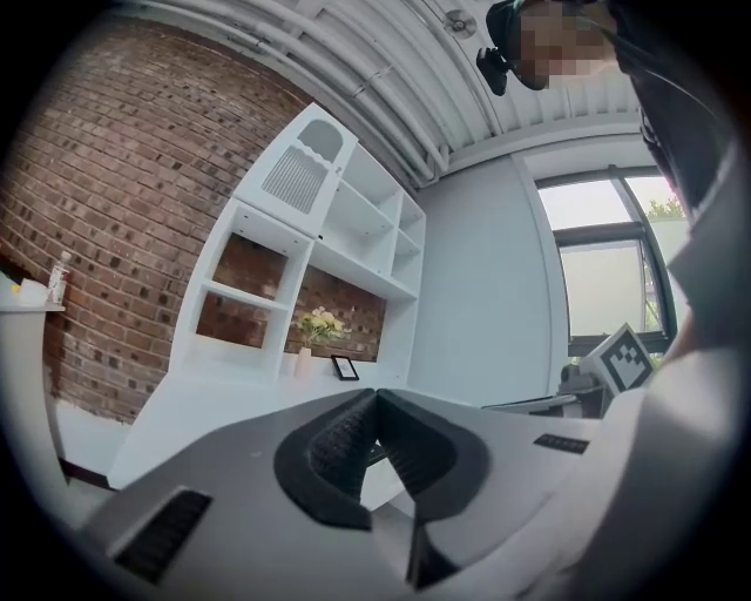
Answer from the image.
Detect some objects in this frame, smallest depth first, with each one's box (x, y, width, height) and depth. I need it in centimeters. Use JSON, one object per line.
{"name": "white shelf cabinet", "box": [170, 104, 255, 281], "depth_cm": 56.8}
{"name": "pink vase", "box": [295, 347, 16, 32], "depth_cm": 64.5}
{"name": "yellow flower bouquet", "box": [297, 306, 54, 41], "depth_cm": 70.5}
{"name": "black photo frame", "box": [331, 354, 28, 26], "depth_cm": 83.8}

